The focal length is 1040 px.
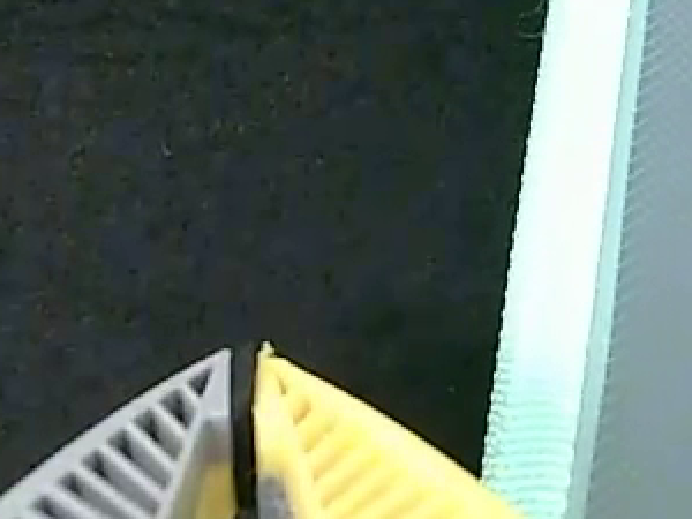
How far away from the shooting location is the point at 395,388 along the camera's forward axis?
0.516ft

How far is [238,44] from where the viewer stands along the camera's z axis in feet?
0.58

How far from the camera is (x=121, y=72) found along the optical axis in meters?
0.17

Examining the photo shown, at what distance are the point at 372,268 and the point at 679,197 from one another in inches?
1.98

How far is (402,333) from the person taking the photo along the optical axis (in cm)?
16.0

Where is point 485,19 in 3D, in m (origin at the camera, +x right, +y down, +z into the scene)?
(0.024, -0.042, 0.180)

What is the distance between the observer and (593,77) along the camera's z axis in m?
0.16

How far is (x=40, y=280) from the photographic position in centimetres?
16.3

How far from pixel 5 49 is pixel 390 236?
0.242 ft

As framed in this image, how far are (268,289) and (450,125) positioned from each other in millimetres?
41

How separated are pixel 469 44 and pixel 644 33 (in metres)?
0.03

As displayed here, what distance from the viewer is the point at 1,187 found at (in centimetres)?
16.8

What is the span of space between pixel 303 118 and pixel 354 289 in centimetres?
3.1

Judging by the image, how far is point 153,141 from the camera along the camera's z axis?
171mm

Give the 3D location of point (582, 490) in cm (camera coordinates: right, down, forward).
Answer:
(3.4, 3.3, 15.1)

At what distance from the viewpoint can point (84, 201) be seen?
0.549 ft

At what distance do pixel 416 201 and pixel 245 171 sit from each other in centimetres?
2.8

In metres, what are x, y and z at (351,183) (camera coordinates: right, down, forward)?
(0.001, -0.012, 0.169)
